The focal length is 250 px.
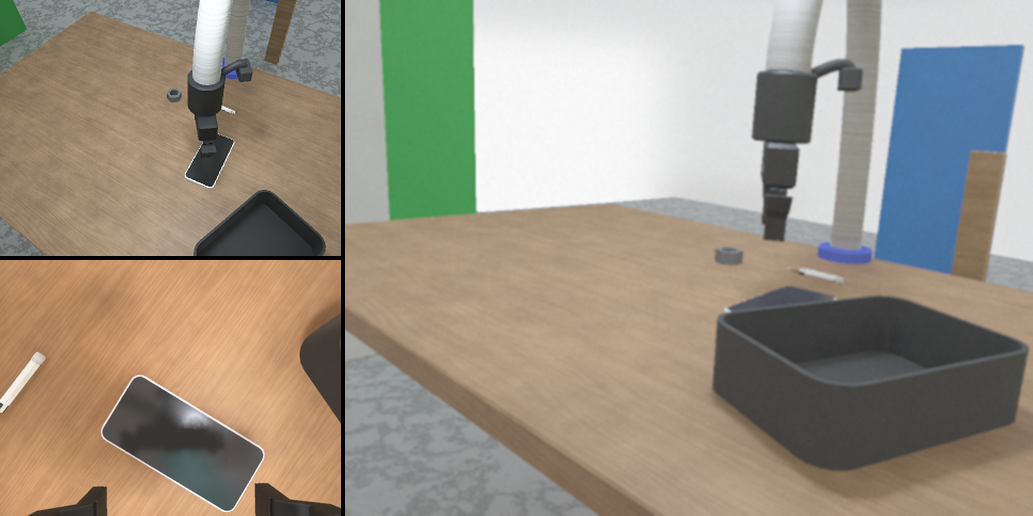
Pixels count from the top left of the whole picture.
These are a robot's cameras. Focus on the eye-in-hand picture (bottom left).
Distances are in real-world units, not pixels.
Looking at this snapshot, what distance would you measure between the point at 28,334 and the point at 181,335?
0.514ft

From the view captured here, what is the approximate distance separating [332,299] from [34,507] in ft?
1.237

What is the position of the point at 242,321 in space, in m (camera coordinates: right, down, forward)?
(0.076, -0.070, 0.259)

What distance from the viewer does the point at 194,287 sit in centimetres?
25.9

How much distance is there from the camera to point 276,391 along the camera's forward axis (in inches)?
10.17

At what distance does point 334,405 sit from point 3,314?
350 mm

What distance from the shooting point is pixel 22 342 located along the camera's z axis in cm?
25.4

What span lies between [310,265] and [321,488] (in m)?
0.234

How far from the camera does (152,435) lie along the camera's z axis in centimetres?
24.7

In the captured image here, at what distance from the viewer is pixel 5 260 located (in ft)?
0.837

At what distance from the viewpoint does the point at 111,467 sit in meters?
0.253

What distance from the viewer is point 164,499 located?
25.4cm

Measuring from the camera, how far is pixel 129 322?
25.7 cm

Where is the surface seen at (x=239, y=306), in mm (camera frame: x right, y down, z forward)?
(72, -85, 259)

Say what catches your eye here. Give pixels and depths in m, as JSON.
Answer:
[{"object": "pencil", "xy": [21, 381], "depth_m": 0.243}, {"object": "phone", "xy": [182, 443], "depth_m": 0.247}]
